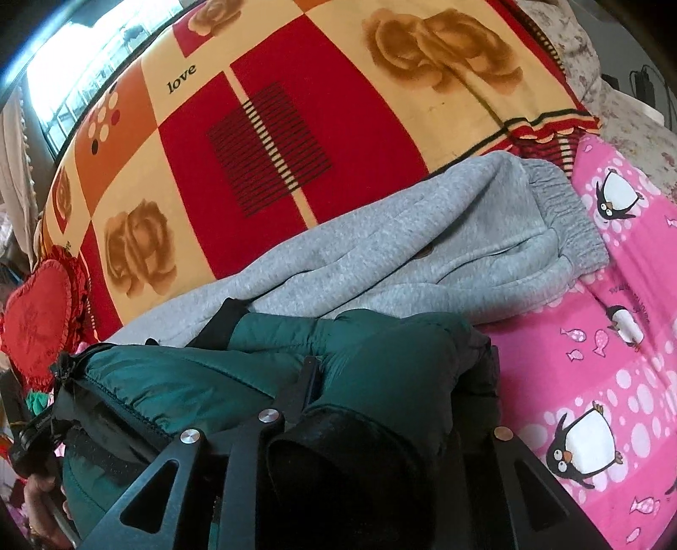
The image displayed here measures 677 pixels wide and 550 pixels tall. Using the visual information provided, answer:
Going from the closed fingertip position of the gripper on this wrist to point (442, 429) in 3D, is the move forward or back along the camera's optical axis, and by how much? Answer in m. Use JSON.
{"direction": "back", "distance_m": 0.062}

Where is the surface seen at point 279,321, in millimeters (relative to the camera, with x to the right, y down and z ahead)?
(-44, 16, 185)

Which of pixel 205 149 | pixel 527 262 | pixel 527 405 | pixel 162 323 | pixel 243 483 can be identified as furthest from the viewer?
pixel 162 323

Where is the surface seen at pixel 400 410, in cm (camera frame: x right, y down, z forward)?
(1.7, 3.2, 6.9)

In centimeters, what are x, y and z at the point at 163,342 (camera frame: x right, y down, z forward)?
(-23.0, 5.6, 27.9)

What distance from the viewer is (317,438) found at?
6.1 cm

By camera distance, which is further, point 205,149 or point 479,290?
point 205,149

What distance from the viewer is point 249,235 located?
285 millimetres

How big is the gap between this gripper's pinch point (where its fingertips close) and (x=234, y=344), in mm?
106

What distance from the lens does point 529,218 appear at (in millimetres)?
167

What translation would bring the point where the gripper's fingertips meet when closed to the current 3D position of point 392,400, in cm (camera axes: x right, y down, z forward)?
(1.4, -0.7, -5.8)

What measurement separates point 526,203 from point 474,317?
0.356 feet

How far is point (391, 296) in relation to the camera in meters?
0.196

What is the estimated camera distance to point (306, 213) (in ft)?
0.884

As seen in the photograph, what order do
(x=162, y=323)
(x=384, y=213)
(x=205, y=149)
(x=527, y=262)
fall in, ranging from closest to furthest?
(x=527, y=262), (x=384, y=213), (x=205, y=149), (x=162, y=323)

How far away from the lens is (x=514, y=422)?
0.114m

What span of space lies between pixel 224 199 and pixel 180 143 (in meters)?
0.123

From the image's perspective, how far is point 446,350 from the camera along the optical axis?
0.097 metres

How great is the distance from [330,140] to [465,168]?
0.143 m

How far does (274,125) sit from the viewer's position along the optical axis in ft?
0.798

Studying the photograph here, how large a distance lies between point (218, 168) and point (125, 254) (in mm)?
237

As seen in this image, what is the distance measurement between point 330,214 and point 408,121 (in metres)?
0.135

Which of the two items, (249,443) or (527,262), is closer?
(249,443)

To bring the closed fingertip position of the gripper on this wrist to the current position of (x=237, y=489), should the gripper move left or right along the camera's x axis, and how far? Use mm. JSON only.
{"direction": "left", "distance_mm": 26}

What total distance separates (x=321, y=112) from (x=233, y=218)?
0.159m

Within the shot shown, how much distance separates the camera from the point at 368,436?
6.3 centimetres

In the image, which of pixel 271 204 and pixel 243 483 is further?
pixel 271 204
